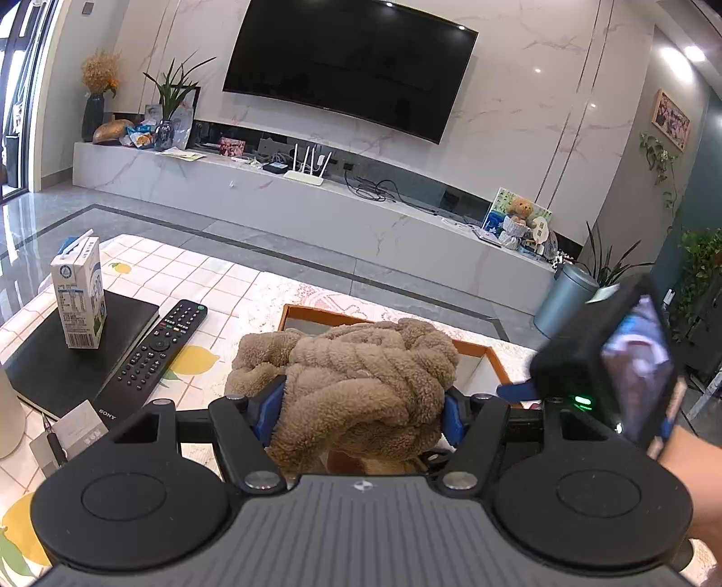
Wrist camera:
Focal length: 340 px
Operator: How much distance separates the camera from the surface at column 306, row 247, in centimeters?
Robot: 166.1 cm, roughly.
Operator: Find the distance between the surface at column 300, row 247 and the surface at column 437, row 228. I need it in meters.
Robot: It's about 0.682 m.
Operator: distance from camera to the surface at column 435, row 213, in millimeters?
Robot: The depth is 1796 mm.
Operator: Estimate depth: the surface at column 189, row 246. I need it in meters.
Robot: About 1.331 m from the camera.
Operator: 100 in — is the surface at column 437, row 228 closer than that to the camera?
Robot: Yes.
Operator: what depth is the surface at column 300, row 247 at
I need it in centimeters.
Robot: The camera is 163.7 cm from the surface at column 300, row 247.
